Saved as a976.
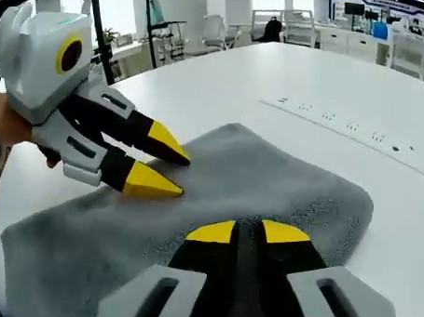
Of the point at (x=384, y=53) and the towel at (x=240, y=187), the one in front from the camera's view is the towel at (x=240, y=187).
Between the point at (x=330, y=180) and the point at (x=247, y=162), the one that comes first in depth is the point at (x=330, y=180).
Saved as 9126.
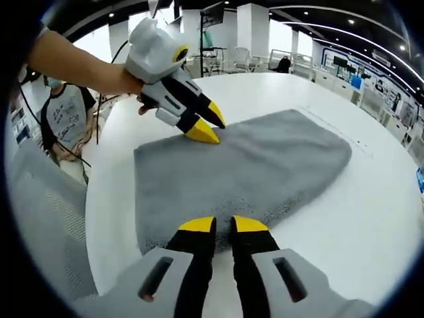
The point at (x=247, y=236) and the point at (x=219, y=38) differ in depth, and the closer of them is the point at (x=247, y=236).
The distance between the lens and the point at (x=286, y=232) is 12.7 cm.
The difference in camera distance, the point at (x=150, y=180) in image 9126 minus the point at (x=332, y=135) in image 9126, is -7.0 cm.
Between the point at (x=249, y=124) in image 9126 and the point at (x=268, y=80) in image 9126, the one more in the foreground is the point at (x=249, y=124) in image 9126.
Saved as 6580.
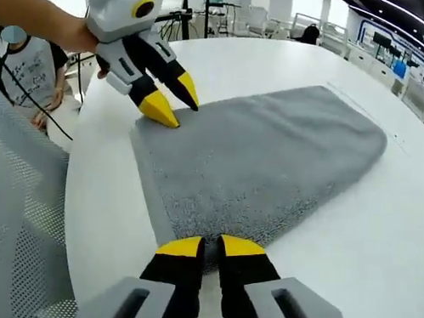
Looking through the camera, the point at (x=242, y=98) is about 27.6 cm away.
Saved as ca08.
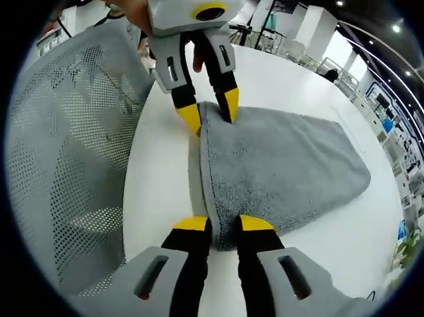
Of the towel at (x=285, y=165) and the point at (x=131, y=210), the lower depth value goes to the point at (x=131, y=210).
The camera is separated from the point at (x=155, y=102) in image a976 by 37.9 cm.
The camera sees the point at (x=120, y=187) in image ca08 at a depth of 12.5 cm.
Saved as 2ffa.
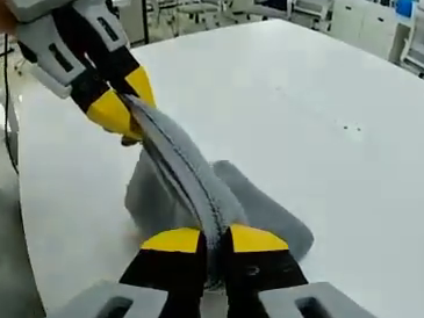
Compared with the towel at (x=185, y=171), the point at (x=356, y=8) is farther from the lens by 193.1 cm.
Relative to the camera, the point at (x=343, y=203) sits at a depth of 33.5 cm.
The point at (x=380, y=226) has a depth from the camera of 29.7 cm.
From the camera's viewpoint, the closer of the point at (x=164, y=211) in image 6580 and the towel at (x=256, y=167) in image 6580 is the point at (x=164, y=211) in image 6580.
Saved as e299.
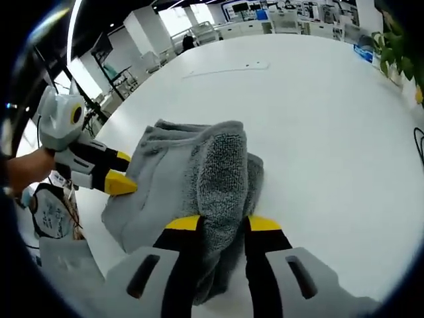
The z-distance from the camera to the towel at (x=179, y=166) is 15.3 cm.
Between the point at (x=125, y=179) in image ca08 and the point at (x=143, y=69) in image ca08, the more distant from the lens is the point at (x=143, y=69) in image ca08.
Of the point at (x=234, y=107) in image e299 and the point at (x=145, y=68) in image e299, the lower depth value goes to the point at (x=234, y=107) in image e299.
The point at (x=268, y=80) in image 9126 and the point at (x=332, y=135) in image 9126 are 50.7 cm apart.
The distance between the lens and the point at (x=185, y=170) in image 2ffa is 13.6 cm.
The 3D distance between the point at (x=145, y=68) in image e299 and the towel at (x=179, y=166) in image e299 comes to 385.6 cm.
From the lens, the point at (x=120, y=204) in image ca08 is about 11.4 cm away.
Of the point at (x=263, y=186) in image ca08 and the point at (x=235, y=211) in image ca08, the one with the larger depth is the point at (x=263, y=186) in image ca08.
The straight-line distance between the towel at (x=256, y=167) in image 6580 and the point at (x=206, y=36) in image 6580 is 198.8 cm.
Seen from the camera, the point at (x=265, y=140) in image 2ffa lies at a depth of 44.0 cm.
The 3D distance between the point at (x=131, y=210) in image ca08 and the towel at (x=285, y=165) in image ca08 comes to 18.8 cm.
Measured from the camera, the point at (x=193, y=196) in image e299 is 12.5 cm away.
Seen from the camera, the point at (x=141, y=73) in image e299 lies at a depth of 277.7 cm.
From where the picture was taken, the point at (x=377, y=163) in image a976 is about 17.0 cm away.
